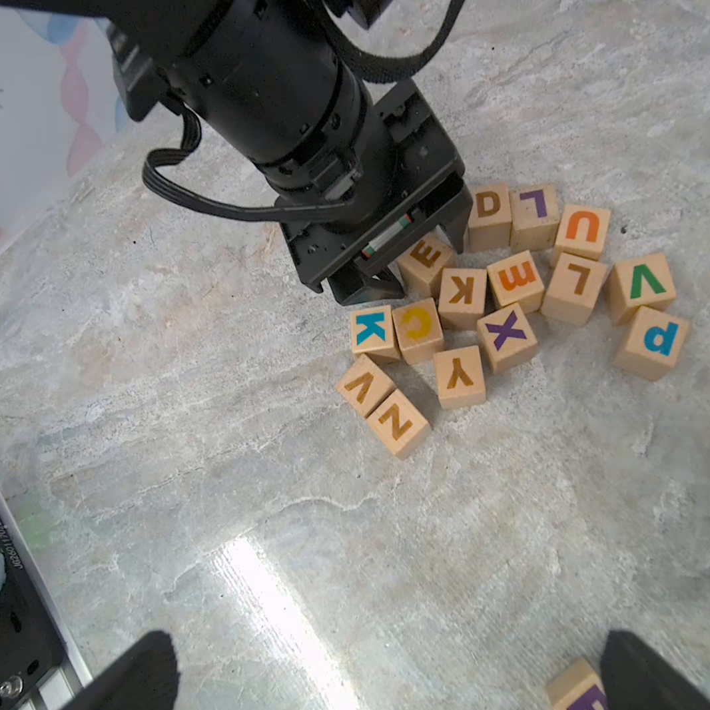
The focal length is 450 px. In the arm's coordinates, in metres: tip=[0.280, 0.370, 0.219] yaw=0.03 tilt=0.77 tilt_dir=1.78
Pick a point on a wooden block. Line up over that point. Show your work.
Wooden block: pixel (578, 701)
Spot straight below the gripper: (453, 581)
Error right in the picture ≈ 0.065 m
Error up in the picture ≈ -0.052 m
Picture right, in the arm's axes = (cos(yaw), sin(yaw)) = (cos(0.03), sin(0.03)) = (1.000, 0.030)
Picture up, in the arm's axes = (-sin(yaw), cos(yaw)) = (-0.030, 1.000)
Move = error right × picture right + error up × picture up = 0.065 × (1.000, 0.030) + (-0.052) × (-0.030, 1.000) = (0.067, -0.050) m
New position = tip + move = (0.280, 0.370) + (0.067, -0.050) = (0.347, 0.320) m
Length of the move = √(0.067² + (-0.050)²) = 0.084 m
Lined up before the move (within 0.02 m)? 0.084 ≥ 0.02, so no
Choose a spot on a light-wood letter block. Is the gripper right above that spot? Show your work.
Light-wood letter block: pixel (653, 340)
Spot straight below the gripper: (453, 581)
Error right in the picture ≈ 0.126 m
Error up in the picture ≈ 0.131 m
Picture right, in the arm's axes = (cos(yaw), sin(yaw)) = (cos(0.03), sin(0.03)) = (1.000, 0.030)
Picture up, in the arm's axes = (-sin(yaw), cos(yaw)) = (-0.030, 1.000)
Move = error right × picture right + error up × picture up = 0.126 × (1.000, 0.030) + 0.131 × (-0.030, 1.000) = (0.122, 0.135) m
New position = tip + move = (0.280, 0.370) + (0.122, 0.135) = (0.402, 0.505) m
Length of the move = √(0.122² + 0.135²) = 0.182 m
Lined up (within 0.02 m)? 0.182 ≥ 0.02, so no
